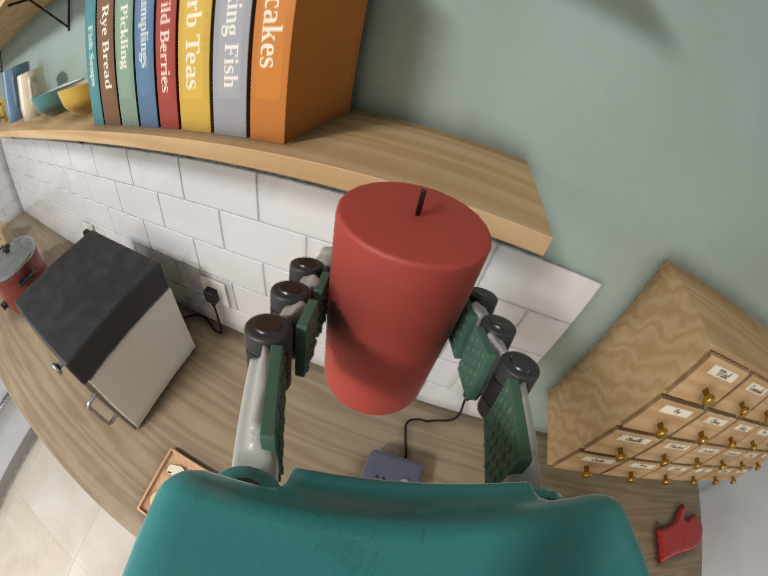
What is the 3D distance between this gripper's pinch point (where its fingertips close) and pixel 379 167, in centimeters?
13.4

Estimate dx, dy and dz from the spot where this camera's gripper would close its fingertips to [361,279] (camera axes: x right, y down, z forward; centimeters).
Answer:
(-1.1, -0.5, -5.1)

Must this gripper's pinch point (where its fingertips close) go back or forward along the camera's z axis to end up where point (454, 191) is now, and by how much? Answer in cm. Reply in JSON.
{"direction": "forward", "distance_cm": 8.3}

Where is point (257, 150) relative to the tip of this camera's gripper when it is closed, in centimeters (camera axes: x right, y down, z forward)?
(-10.9, -11.7, 8.5)

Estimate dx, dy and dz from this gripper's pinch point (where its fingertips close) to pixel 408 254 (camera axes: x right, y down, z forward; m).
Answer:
(0.003, -0.012, -0.059)

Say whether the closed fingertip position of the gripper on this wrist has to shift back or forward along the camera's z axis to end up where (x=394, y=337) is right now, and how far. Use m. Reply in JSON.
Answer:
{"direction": "back", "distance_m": 0.040}

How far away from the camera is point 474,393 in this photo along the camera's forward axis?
10.8 cm

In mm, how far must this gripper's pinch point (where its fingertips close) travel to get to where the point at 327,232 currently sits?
392

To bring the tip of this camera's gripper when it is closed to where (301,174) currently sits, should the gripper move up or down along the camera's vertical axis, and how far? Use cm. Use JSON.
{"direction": "up", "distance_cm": 9.4}

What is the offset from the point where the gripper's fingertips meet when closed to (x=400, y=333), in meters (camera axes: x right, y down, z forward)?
(0.002, 0.013, -0.041)

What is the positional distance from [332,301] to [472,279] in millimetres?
53

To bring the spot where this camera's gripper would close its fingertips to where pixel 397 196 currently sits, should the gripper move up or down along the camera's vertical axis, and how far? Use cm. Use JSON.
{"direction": "up", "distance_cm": 3.7}

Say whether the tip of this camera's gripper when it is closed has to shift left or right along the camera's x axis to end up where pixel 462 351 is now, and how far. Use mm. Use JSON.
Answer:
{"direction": "right", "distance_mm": 29}

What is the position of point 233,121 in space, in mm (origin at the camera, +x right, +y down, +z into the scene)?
(-138, -153, 244)

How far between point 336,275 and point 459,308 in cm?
4.5

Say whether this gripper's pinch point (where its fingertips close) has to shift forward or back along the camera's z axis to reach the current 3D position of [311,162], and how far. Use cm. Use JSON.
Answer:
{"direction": "forward", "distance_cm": 8.1}

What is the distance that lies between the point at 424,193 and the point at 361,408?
106 millimetres

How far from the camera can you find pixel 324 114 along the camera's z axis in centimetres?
29.8

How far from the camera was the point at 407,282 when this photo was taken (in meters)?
0.092

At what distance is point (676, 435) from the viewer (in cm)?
34.1
